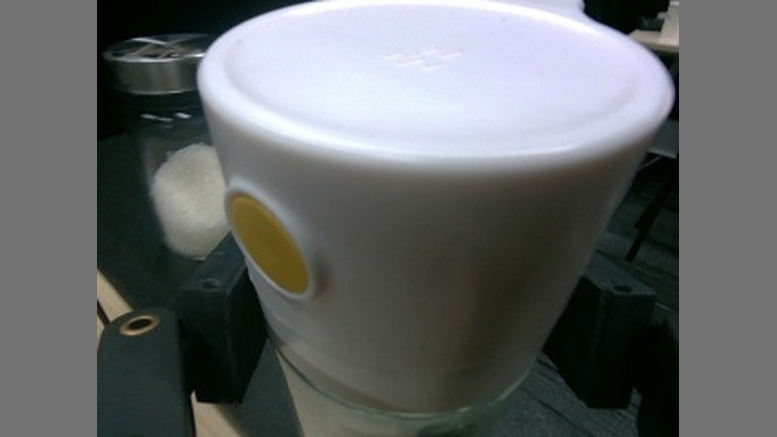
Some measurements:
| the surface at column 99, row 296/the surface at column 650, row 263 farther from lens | surface at column 650, row 263 |
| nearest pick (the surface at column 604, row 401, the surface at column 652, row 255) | surface at column 604, row 401 |
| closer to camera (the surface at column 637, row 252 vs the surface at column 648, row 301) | surface at column 648, row 301 |
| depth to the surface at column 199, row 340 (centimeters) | 7.0 |
